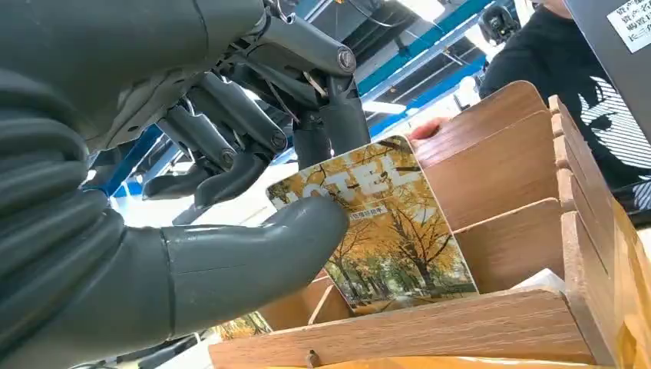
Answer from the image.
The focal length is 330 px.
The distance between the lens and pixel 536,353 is 7.6 centimeters.
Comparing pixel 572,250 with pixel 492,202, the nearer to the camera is pixel 572,250.
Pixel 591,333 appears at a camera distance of 6.8 centimeters.
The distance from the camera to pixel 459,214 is 18.1 centimeters.
